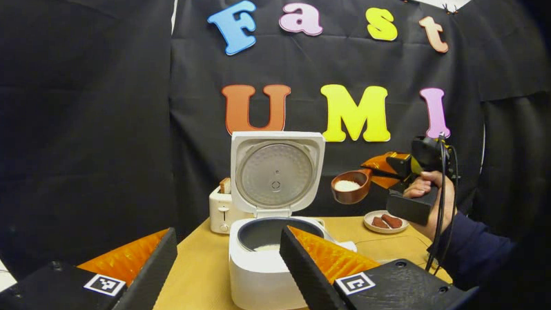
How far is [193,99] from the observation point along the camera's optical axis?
0.94 metres

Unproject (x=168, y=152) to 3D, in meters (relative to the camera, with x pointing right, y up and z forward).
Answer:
(-0.498, 0.004, 0.939)

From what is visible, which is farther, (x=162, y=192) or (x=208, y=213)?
(x=208, y=213)

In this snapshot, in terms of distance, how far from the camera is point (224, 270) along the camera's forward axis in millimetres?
497

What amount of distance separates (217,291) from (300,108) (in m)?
0.87

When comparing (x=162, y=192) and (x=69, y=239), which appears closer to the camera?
(x=69, y=239)

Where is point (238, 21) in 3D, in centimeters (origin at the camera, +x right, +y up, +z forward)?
(-15.9, 76.6, 91.5)

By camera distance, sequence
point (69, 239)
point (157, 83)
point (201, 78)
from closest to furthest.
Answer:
point (69, 239), point (157, 83), point (201, 78)

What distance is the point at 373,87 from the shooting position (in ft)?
3.14

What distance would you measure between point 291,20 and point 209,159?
0.89m

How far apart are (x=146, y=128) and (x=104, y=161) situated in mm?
252

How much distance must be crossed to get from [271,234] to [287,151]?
24.0 centimetres

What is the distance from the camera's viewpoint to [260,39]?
3.084ft

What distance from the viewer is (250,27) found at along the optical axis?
3.037 ft

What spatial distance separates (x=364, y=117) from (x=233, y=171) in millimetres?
748

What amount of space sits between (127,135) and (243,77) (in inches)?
23.71

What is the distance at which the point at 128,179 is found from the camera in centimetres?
73.9

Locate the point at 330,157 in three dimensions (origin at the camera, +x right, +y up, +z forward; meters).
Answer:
(0.254, -0.017, 0.992)

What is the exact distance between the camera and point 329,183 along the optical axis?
1.00 metres

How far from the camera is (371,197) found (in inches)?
39.07

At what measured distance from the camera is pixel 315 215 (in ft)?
3.31

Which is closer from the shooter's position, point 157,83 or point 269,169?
point 269,169

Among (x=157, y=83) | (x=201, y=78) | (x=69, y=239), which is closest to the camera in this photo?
(x=69, y=239)
